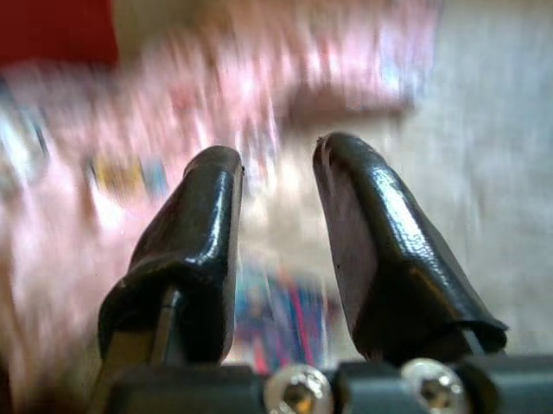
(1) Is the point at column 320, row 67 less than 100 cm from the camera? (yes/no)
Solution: yes
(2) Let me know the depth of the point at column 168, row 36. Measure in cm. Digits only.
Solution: 86.3
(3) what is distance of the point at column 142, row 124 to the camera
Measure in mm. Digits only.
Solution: 590
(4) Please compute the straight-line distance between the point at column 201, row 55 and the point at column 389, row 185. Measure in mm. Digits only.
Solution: 832
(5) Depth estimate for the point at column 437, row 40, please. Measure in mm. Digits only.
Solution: 865
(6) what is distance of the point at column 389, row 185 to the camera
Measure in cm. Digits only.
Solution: 6.7
